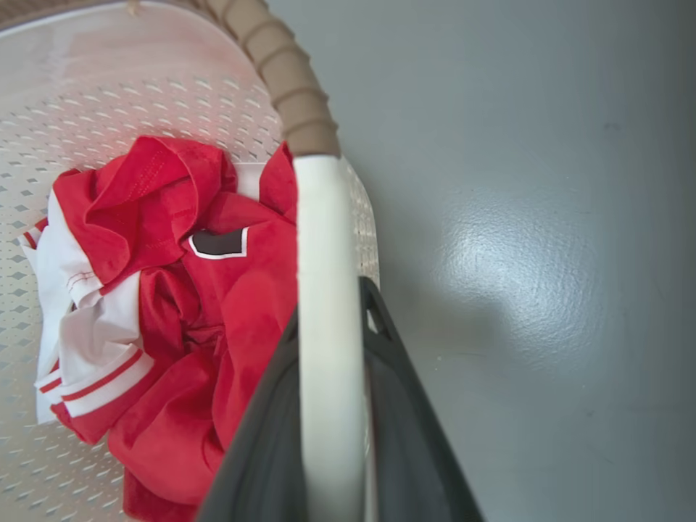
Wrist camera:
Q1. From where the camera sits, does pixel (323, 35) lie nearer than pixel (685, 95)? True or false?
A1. False.

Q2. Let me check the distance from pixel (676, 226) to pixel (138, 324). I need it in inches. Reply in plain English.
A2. 10.8 inches or so.

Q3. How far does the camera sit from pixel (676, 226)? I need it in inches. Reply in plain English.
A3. Around 7.0 inches.

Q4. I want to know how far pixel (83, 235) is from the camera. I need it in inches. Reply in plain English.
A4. Maybe 7.0 inches.

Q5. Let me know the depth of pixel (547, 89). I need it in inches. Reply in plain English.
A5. Maybe 7.5 inches.

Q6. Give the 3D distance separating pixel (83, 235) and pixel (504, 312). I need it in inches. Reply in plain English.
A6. They're about 9.2 inches apart.

